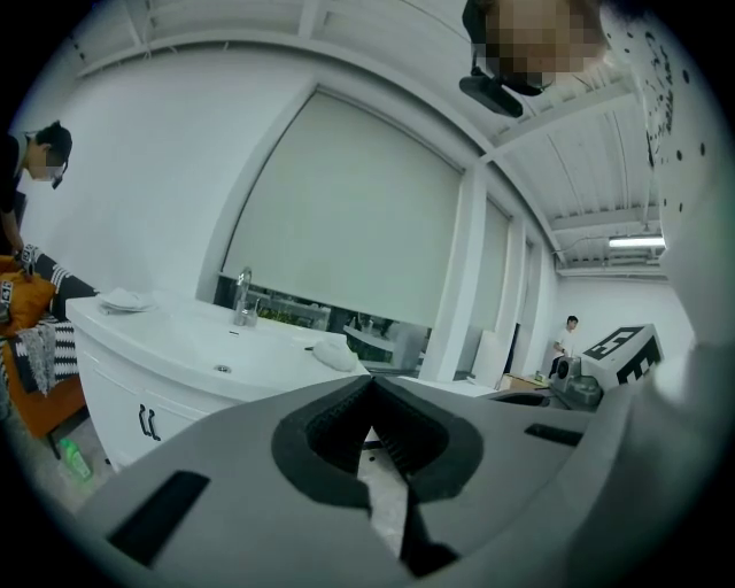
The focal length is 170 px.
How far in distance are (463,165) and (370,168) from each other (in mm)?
1064

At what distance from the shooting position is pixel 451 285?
1.318m

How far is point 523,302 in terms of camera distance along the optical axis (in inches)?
78.94

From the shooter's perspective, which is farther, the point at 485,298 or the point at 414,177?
the point at 485,298

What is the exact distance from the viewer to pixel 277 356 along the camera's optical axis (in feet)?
1.869

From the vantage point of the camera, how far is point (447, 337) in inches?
48.47

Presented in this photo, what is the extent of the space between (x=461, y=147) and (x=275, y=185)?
1605 mm

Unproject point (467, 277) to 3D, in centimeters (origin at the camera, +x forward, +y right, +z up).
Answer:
(126.4, 81.6, 11.5)

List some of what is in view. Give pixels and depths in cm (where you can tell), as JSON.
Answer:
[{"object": "chrome tap", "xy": [244, 296], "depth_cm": 65.7}, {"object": "white sink cabinet", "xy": [172, 368]}]

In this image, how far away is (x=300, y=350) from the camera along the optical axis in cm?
65.9

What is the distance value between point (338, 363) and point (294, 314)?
1.033m

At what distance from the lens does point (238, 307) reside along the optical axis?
2.124ft

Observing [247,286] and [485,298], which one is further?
[485,298]

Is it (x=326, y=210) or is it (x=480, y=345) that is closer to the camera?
(x=326, y=210)

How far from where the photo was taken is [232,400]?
310 mm

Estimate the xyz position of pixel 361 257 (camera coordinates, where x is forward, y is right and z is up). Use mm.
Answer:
(1097, -27, 218)

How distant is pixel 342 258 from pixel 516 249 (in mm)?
2091

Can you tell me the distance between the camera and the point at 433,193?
1297 millimetres
